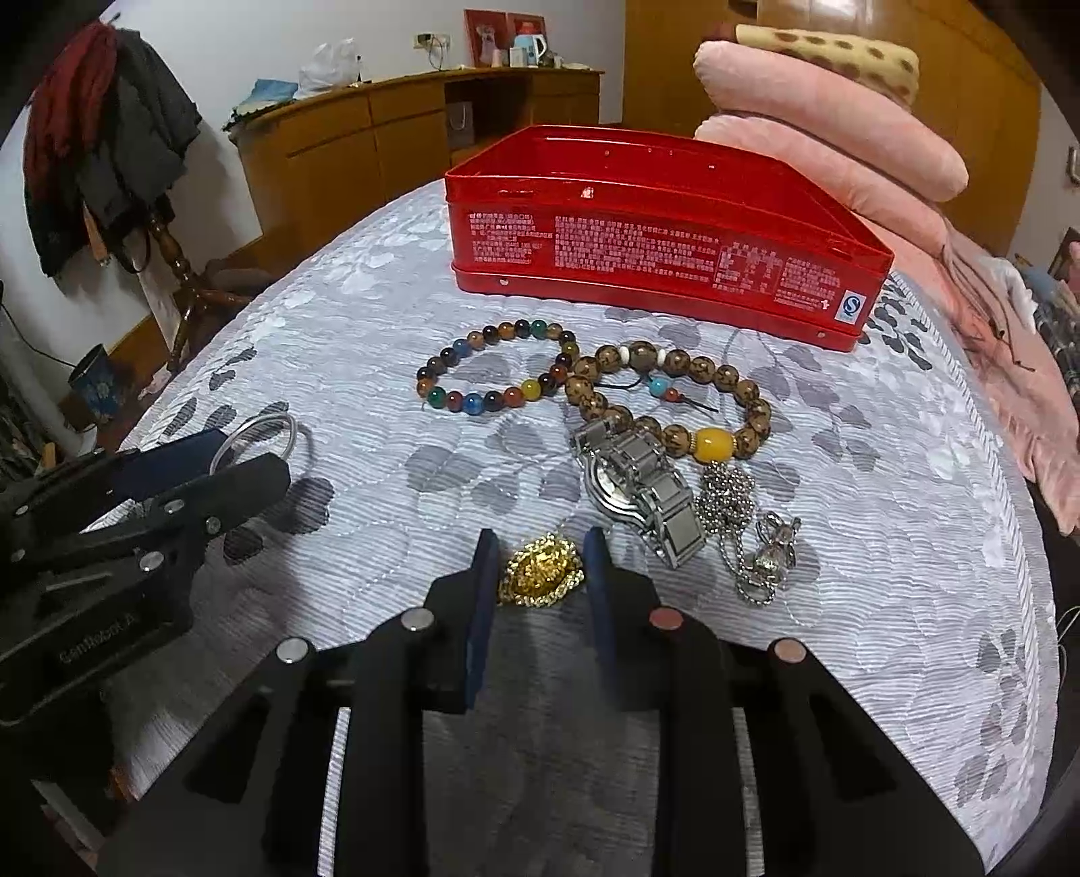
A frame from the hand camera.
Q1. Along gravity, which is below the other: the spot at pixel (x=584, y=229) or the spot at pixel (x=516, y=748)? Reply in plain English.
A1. It's the spot at pixel (x=516, y=748).

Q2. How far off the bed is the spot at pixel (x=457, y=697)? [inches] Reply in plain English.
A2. Its height is 1.7 inches.

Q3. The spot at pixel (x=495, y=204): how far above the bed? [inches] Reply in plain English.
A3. Its height is 2.1 inches.

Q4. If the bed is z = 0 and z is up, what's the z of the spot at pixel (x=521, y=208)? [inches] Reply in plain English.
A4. Its height is 2.0 inches.

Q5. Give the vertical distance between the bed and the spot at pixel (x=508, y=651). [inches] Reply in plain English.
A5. It's 0.0 inches up.

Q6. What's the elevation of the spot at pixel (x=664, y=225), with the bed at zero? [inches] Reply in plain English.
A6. It's 2.0 inches up.

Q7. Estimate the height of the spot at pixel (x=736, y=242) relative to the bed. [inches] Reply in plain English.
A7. Its height is 1.9 inches.

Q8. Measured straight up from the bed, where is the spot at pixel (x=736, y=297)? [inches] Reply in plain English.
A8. It's 0.7 inches up.

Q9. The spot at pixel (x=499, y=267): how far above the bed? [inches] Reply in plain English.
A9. Its height is 0.7 inches.

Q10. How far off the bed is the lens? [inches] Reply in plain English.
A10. It's 4.7 inches up.

